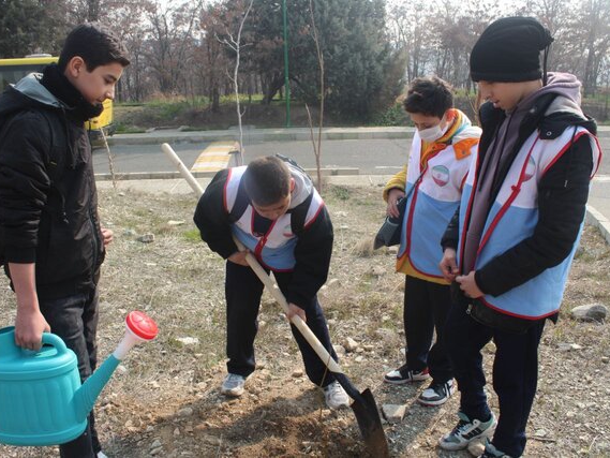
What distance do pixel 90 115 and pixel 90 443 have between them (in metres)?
1.12

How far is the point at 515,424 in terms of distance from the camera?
2132 millimetres

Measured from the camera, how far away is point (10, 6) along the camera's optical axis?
57.9ft

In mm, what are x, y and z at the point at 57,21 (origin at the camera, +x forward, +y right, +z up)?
(18640, -8016, 6696)

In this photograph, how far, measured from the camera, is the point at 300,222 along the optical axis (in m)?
2.29

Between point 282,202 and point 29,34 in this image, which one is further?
point 29,34

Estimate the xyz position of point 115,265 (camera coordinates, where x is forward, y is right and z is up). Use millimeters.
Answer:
(4519, -1487, -286)

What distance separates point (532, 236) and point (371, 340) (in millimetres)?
1706

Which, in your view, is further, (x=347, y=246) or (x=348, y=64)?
(x=348, y=64)

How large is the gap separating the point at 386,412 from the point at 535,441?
0.64 m

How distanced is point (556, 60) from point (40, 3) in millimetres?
16001

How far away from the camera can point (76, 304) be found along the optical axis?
1924 millimetres

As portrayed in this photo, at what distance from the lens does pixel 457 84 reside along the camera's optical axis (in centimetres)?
2020

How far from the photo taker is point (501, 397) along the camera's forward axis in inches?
84.5

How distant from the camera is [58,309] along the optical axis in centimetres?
186

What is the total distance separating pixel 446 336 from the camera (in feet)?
7.33

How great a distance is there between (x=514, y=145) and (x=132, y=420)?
2001mm

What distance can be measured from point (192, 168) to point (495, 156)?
8.64 meters

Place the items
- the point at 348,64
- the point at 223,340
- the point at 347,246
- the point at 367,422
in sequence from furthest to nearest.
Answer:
the point at 348,64
the point at 347,246
the point at 223,340
the point at 367,422

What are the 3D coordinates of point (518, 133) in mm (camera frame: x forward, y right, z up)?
(1853, 679, 304)

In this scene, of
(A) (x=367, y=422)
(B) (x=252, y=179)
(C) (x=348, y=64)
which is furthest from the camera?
(C) (x=348, y=64)

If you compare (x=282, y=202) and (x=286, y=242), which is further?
(x=286, y=242)

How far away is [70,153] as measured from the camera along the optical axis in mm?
1766
